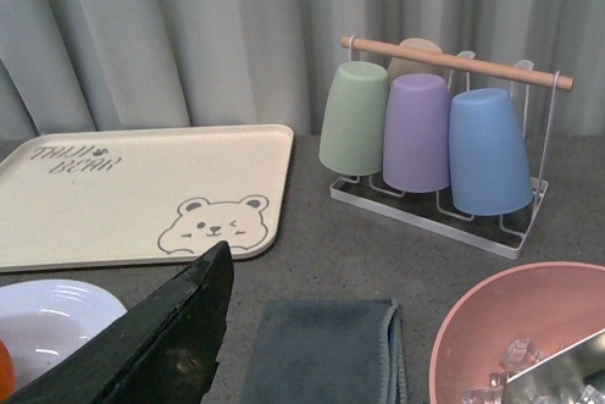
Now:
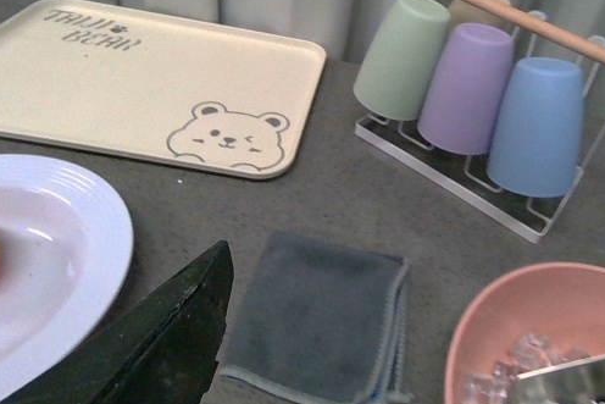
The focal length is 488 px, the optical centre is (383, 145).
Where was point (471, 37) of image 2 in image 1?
[407, 87]
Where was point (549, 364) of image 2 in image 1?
[537, 362]
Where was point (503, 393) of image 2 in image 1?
[498, 400]
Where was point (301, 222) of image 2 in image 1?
[293, 288]
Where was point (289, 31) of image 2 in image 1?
[256, 119]
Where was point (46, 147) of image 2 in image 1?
[46, 272]
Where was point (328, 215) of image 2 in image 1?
[317, 276]
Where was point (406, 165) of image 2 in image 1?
[383, 215]
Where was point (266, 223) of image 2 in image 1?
[260, 297]
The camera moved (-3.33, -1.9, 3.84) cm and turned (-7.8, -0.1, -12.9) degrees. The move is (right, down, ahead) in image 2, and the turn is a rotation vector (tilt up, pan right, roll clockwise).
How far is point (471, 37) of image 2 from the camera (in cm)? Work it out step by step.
In image 1: (407, 87)
Lens distortion: small
Corrected for the turn = (407, 87) rotated by (7.8, 0.1, 12.9) degrees = (429, 26)
Shift in x = 429 - 471 = -42 px
Pixels from centre = 429 - 383 = 46 px
Depth = (focal length * move right - pixels from centre * move ahead) / shift = (488 * (-3.33) - 46 * 3.84) / (-42) = (-1625.04 - 176.64) / (-42) = -1801.68 / (-42) = 42.9 cm
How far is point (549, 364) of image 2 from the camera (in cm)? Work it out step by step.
In image 1: (537, 362)
Lens distortion: small
Corrected for the turn = (537, 362) rotated by (7.8, 0.1, 12.9) degrees = (487, 314)
Shift in x = 487 - 549 = -62 px
Pixels from centre = 487 - 383 = 104 px
Depth = (focal length * move right - pixels from centre * move ahead) / shift = (488 * (-3.33) - 104 * 3.84) / (-62) = (-1625.04 - 399.36) / (-62) = -2024.4 / (-62) = 32.7 cm
